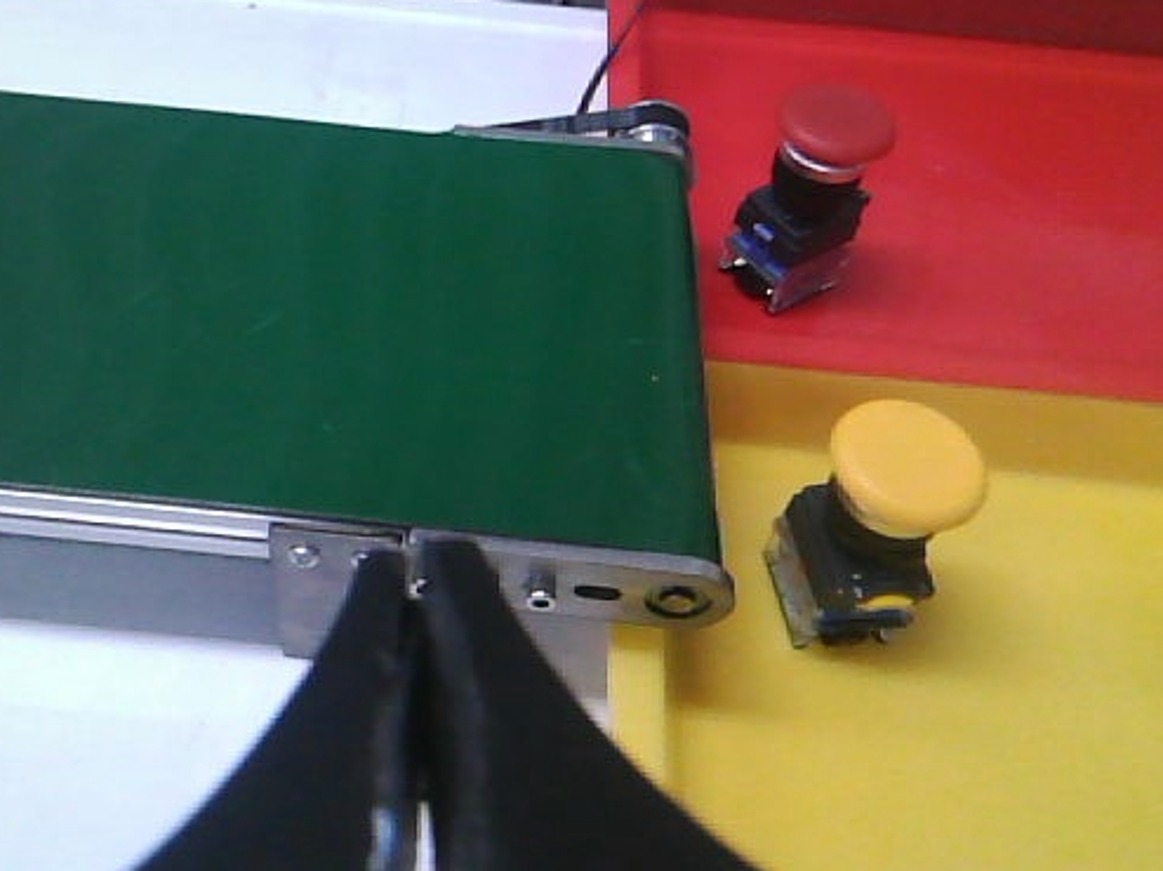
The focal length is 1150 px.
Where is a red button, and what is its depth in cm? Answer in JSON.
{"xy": [836, 125], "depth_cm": 36.9}
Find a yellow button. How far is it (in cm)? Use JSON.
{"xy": [912, 471], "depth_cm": 28.6}
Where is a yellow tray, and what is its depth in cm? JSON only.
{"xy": [964, 766], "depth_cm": 31.4}
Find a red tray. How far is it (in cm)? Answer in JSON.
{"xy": [1011, 264], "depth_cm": 43.7}
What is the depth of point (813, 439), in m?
0.377
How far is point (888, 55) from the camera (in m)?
0.520
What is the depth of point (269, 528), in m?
0.282
